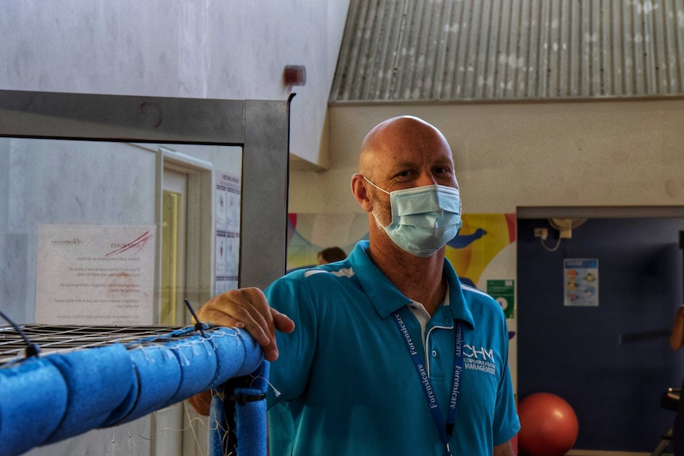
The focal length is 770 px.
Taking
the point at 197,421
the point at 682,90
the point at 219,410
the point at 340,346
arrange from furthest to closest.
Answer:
the point at 682,90
the point at 197,421
the point at 340,346
the point at 219,410

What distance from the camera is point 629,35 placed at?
222 inches

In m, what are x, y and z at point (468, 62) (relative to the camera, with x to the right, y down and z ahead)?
(0.94, -1.23, 5.72)

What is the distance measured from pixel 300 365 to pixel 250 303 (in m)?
0.42

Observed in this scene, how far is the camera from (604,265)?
7.47 meters

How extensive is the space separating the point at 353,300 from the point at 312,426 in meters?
0.25

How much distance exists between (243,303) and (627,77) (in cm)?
501

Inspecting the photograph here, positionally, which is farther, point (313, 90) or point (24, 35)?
point (313, 90)

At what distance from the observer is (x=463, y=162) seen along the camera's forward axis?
5.47 metres

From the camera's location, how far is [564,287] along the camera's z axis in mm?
7488

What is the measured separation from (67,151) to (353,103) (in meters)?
3.85

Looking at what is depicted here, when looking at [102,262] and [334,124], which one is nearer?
[102,262]

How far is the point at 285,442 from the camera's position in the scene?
4.85 ft

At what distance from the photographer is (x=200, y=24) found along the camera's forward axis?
3363 mm

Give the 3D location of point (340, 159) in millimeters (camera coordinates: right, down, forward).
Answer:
(-15, -506, 5660)

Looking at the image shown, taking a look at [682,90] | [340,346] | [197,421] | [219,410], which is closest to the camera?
[219,410]

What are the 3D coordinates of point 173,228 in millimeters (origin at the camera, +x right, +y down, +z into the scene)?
(-472, 2, 2160)

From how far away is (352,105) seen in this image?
562 cm

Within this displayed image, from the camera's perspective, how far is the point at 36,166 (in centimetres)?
206

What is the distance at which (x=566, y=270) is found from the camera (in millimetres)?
7508

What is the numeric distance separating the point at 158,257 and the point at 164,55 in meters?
1.21

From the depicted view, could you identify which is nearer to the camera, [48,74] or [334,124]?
[48,74]

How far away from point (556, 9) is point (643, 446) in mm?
4158
